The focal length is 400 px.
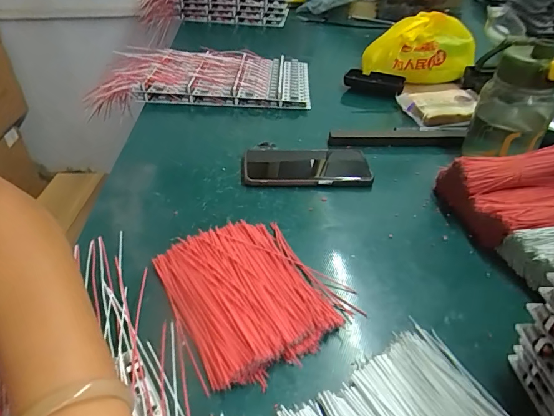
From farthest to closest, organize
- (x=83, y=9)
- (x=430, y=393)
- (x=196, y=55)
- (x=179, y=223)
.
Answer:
(x=83, y=9), (x=196, y=55), (x=179, y=223), (x=430, y=393)

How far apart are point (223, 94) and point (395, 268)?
1.399 ft

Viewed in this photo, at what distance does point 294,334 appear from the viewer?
317mm

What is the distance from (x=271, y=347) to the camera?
304 millimetres

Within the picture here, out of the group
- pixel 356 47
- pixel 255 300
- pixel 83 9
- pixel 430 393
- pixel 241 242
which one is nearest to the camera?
pixel 430 393

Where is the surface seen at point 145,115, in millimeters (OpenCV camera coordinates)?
(-222, -155, 669)

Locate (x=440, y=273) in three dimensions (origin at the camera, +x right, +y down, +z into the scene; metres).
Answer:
(0.164, 0.066, 0.397)

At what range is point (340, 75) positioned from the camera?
115.5 centimetres

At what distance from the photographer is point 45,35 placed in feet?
4.720

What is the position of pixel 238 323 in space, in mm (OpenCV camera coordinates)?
(-31, 92, 317)

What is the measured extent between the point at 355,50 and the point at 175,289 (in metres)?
0.914

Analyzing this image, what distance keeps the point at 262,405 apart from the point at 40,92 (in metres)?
1.683

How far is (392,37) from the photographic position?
0.736 m

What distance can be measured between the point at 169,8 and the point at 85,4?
35.4 cm

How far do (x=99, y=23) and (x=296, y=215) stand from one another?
4.096ft

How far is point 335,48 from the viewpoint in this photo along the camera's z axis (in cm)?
109.4

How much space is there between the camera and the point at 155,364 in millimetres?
293

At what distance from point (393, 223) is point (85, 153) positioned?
1581 mm

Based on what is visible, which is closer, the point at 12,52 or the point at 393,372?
the point at 393,372

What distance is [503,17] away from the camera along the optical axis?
1.747 feet

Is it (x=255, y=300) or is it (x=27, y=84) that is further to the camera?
(x=27, y=84)

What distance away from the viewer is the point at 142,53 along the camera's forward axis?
75.4 cm

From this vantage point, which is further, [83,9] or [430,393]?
[83,9]
